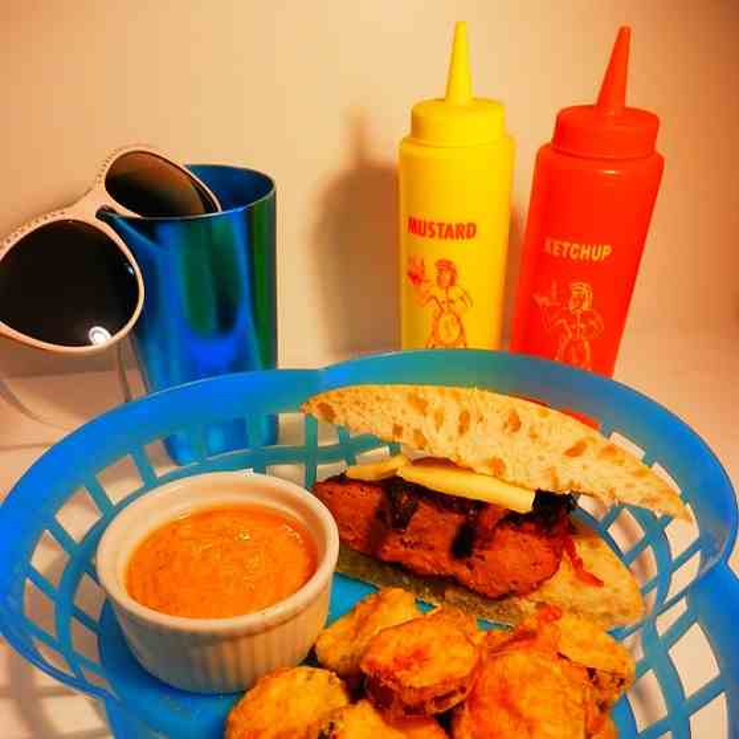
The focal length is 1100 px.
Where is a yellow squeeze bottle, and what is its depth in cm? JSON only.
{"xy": [454, 216], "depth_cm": 46.2}
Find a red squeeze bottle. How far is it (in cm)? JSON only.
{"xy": [587, 225], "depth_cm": 45.5}
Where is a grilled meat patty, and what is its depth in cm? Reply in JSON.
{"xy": [452, 533], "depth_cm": 42.7}
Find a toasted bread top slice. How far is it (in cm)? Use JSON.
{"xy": [501, 441], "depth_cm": 41.2}
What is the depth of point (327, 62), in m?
0.495
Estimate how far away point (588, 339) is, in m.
0.483
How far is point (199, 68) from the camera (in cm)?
48.8
